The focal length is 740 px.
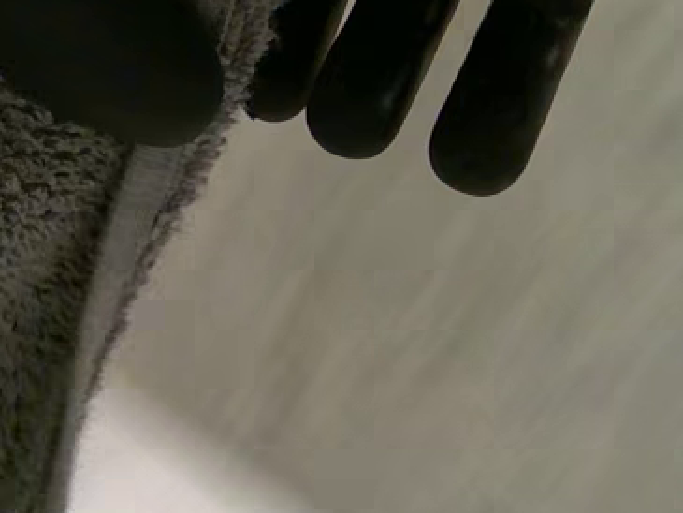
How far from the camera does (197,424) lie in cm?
61.9

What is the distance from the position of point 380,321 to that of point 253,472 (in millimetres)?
154

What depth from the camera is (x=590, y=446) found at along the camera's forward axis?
1.803 ft

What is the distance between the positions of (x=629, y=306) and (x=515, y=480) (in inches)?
5.80

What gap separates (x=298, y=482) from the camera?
608mm

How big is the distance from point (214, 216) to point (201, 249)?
0.032 m

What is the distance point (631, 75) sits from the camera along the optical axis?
0.543 meters

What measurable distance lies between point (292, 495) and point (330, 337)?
123 millimetres

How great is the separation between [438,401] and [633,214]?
19.4cm

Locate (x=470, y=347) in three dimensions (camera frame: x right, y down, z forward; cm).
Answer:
(9.3, 6.6, 57.3)

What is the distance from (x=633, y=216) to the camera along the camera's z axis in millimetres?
542

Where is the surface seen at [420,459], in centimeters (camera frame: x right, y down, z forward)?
(5.6, 15.0, 58.3)

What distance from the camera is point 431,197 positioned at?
1.913ft

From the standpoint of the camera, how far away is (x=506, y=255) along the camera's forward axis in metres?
0.567

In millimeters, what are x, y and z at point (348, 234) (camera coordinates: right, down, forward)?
(5, -18, 601)

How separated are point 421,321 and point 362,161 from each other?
0.436ft

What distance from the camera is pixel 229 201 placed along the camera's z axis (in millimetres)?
633

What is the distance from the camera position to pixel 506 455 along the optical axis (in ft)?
1.855
